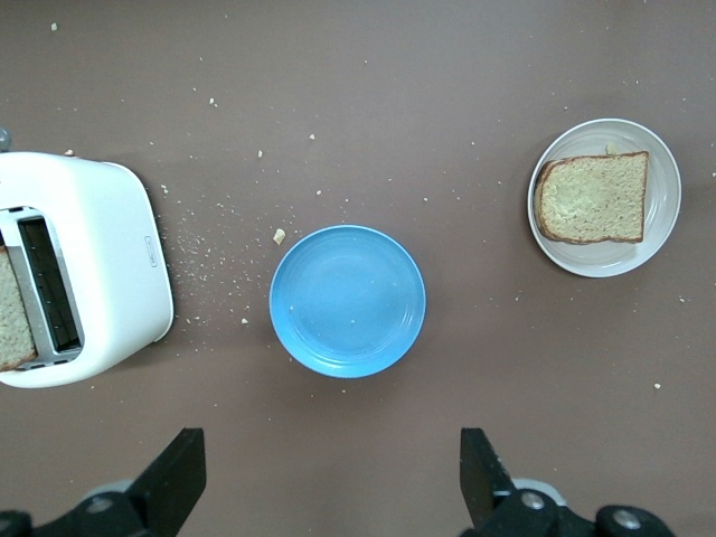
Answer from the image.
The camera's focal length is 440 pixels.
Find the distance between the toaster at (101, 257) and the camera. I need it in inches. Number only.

16

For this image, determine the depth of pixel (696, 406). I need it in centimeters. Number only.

61

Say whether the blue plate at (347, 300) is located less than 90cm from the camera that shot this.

Yes.

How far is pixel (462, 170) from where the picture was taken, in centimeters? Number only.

56

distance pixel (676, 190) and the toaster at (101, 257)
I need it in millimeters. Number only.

668

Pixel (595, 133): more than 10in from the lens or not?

Yes.

